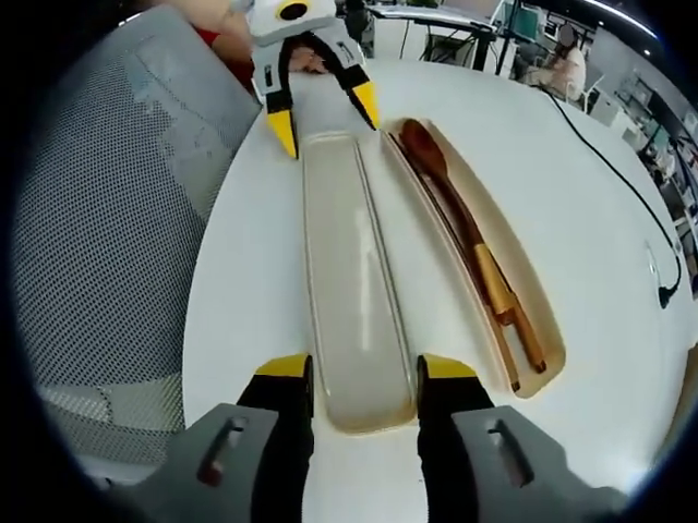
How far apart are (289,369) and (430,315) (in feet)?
0.283

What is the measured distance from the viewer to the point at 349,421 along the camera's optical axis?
10.2cm

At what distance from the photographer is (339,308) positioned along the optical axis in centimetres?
13.2

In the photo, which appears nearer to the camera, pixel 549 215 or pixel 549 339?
pixel 549 339

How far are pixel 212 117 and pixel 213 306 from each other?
0.720 feet

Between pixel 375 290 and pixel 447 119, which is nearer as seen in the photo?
pixel 375 290

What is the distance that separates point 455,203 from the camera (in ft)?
0.509

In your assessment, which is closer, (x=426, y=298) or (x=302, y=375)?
(x=302, y=375)

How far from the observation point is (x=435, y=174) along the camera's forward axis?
0.166 m

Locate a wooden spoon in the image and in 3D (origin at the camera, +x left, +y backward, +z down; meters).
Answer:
(436, 174), at (-0.059, -0.166, -0.062)

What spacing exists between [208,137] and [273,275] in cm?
19.1

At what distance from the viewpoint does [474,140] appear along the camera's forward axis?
0.208 m

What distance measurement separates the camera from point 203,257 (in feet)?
0.518

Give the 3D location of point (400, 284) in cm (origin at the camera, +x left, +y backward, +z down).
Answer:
(-2.5, -14.1, 1.9)

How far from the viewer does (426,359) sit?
100 mm

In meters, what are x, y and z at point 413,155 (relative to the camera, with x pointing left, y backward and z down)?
(-0.044, -0.176, -0.082)

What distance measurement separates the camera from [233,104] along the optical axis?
223 mm

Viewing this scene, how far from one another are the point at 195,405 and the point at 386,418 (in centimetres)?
13.3
